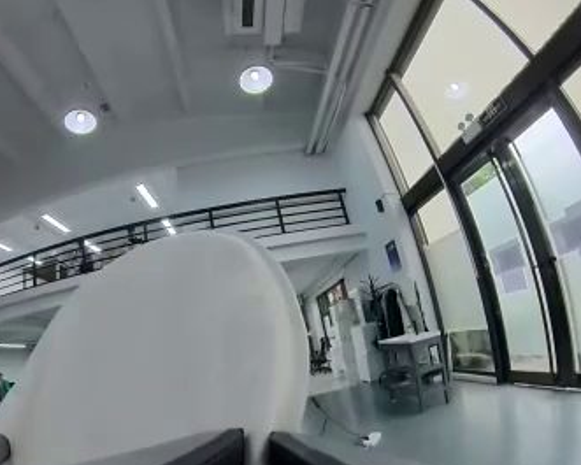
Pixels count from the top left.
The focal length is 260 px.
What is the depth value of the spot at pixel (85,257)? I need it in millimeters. Somewhere near 3919 mm.
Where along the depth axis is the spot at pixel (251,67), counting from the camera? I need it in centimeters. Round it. Close to 374 cm.
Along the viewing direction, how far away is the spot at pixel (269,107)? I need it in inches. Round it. The spot at pixel (269,107) sits about 204 in away.
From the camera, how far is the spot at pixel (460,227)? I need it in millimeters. 2830 mm or so.
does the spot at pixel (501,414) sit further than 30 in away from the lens Yep
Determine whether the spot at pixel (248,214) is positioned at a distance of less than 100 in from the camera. Nope
